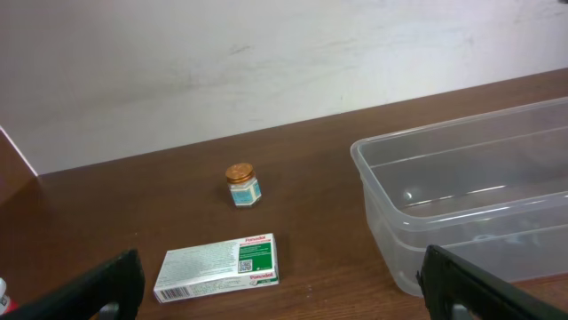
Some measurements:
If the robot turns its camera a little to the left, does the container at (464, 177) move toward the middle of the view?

No.

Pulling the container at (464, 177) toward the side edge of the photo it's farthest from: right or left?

Left.

